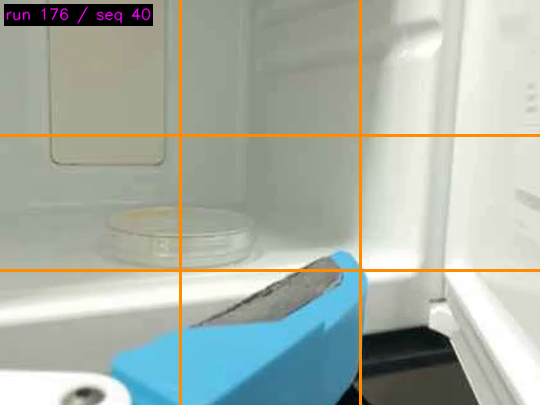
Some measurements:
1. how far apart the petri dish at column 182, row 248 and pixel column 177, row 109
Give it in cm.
23.1 centimeters
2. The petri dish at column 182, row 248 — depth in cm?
32.3 centimeters
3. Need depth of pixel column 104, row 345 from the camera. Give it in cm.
26.1 centimeters
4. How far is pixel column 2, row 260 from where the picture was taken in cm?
33.0 centimeters
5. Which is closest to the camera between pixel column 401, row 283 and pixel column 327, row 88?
pixel column 401, row 283
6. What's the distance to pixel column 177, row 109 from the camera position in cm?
52.4 centimeters
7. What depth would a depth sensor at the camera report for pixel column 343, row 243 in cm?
40.4 centimeters
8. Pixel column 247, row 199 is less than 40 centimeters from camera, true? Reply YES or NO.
NO
